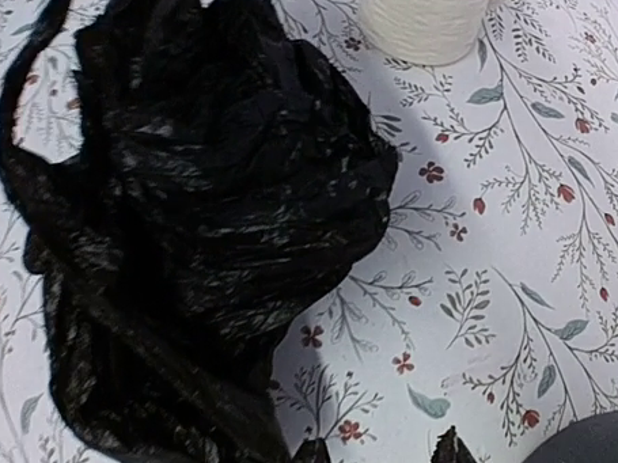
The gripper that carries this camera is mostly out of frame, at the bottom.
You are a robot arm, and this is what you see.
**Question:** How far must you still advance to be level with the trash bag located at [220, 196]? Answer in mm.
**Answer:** 97 mm

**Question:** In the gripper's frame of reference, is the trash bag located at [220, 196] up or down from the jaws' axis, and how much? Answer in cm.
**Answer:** 2 cm up

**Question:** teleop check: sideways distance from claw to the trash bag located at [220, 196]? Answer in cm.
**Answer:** 6 cm to the left

